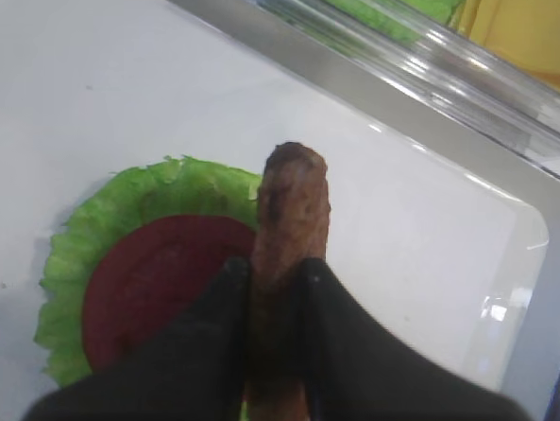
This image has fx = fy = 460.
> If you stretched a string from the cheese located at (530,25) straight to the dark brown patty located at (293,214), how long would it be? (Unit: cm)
About 20.2 centimetres.
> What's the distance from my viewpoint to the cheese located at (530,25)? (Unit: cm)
About 23.5 centimetres.
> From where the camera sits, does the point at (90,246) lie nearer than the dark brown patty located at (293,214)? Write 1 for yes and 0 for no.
0
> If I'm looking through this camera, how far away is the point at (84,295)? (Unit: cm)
About 17.6 centimetres.
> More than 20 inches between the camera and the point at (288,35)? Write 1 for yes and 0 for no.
0
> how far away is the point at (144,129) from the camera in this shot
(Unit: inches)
About 8.7 inches.
